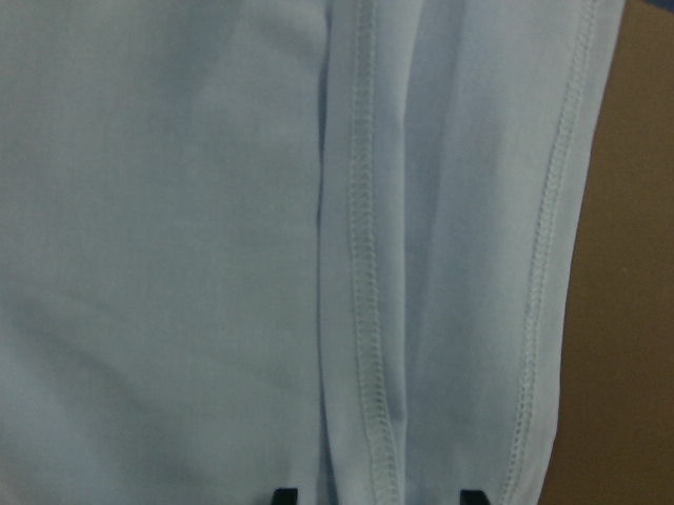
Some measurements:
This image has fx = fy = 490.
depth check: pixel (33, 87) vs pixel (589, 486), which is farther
pixel (589, 486)
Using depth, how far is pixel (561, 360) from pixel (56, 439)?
0.167 metres
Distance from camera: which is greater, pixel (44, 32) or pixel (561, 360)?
pixel (561, 360)
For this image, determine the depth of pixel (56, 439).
0.143 metres
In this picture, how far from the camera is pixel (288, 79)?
0.147 metres
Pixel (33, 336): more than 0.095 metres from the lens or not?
yes
